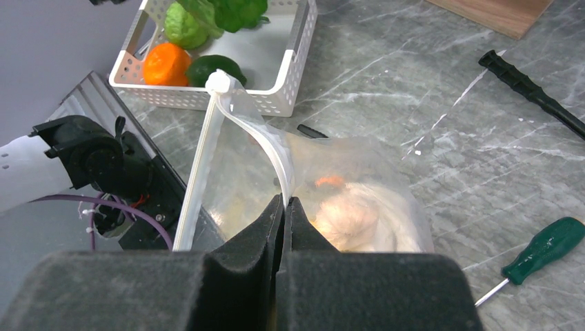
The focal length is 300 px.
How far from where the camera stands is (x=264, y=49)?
491 millimetres

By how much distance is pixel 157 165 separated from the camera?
18.67 inches

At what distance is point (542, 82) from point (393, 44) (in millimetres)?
188

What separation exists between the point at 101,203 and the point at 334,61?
396 millimetres

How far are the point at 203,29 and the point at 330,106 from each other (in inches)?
10.46

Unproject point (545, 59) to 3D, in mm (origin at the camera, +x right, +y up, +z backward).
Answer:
(303, 128, -363)

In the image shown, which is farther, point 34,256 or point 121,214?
point 34,256

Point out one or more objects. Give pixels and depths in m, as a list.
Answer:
- green-handled screwdriver (545,248): 0.289 m
- zipper (197,172): 0.206 m

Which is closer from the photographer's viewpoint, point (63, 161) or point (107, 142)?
point (63, 161)

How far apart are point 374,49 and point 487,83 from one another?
156 mm

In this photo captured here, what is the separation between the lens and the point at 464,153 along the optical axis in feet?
1.17

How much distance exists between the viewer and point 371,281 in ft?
0.10

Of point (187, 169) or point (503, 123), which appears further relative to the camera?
point (187, 169)

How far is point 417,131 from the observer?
14.99 inches

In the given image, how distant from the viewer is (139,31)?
1.585ft

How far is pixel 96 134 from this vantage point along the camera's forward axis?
360mm

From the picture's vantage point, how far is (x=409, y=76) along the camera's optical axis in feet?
1.34

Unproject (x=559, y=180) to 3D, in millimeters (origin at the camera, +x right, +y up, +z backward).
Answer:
(283, -18, -320)
